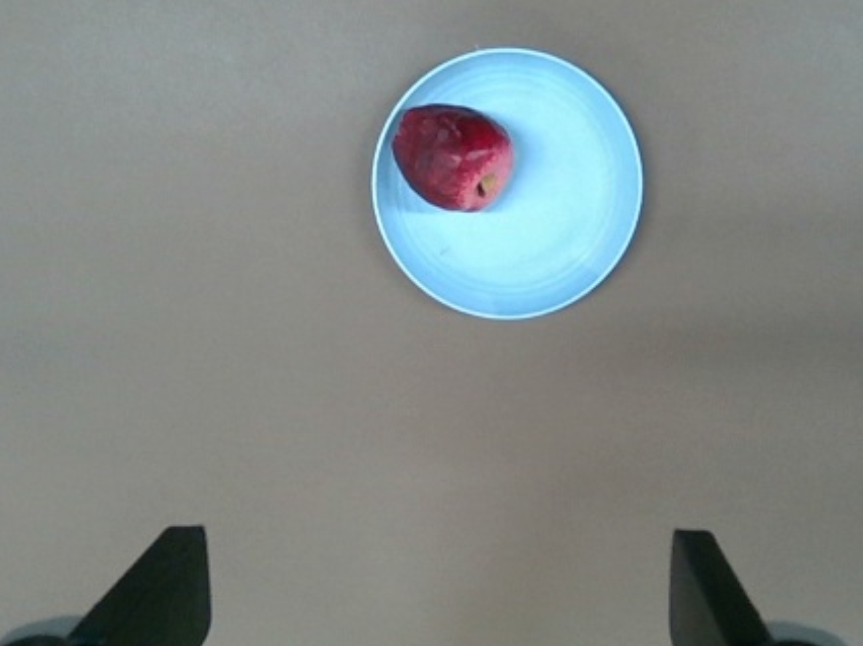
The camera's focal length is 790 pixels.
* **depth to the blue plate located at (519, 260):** 0.605 metres.
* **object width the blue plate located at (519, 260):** 0.197 metres.
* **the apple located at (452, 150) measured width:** 0.083 metres.
